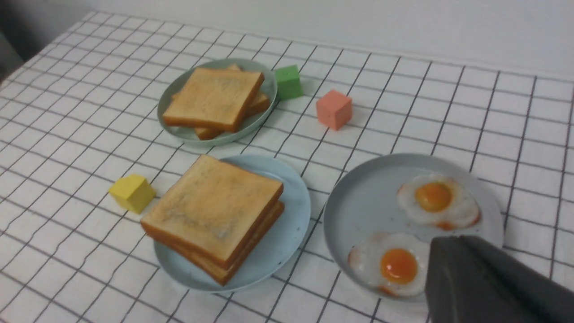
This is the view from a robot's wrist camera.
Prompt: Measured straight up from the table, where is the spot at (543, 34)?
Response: Its height is 6 cm.

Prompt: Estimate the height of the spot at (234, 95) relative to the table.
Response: Its height is 4 cm.

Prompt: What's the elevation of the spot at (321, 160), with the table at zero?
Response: It's 0 cm up.

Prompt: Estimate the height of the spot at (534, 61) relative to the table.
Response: It's 2 cm up.

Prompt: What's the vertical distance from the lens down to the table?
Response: It's 41 cm up.

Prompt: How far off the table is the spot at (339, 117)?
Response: It's 2 cm up.

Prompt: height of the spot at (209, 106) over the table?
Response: It's 4 cm up.

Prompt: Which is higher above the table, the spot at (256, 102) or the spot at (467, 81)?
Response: The spot at (256, 102) is higher.

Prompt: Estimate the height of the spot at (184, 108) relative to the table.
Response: Its height is 4 cm.

